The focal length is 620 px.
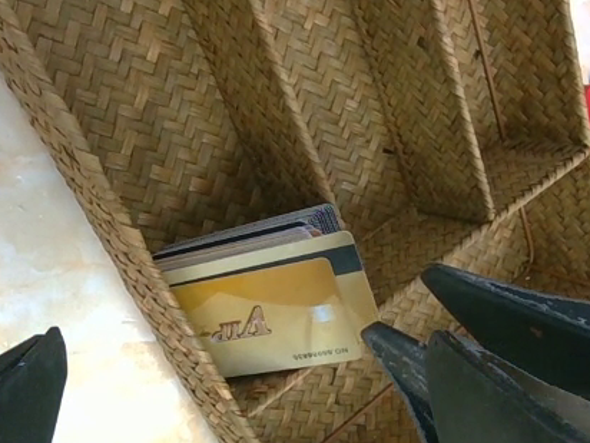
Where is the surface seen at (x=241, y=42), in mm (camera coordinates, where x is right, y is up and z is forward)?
(-22, 72, 256)

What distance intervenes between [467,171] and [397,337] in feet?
0.436

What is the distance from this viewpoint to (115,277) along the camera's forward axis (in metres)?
0.287

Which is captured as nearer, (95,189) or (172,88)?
(95,189)

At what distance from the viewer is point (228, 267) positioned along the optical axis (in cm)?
25.1

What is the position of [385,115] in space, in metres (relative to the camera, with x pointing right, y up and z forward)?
(0.048, 0.057, 0.345)

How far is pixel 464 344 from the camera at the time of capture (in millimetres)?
133

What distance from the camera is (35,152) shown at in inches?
10.19

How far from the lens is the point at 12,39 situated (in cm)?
19.9

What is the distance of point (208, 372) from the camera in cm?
24.7

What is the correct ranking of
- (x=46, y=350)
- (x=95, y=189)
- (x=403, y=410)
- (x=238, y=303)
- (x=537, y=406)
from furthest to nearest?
(x=403, y=410) → (x=238, y=303) → (x=95, y=189) → (x=46, y=350) → (x=537, y=406)

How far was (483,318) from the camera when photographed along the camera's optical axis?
0.215 meters

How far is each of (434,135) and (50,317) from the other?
0.207 metres

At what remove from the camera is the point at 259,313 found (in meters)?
0.259

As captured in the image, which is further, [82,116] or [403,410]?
[403,410]

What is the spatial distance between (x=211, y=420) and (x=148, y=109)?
0.512ft

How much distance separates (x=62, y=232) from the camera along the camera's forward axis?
0.270 m

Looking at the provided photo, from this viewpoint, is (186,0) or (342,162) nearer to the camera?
(186,0)

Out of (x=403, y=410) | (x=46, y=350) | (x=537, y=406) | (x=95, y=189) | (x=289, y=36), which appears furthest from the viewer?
(x=403, y=410)

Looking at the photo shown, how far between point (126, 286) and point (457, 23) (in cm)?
23.7

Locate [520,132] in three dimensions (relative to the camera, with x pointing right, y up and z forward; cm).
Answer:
(13.5, 5.3, 39.0)

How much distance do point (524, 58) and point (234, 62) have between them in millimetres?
178

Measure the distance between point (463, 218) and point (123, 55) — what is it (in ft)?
0.623
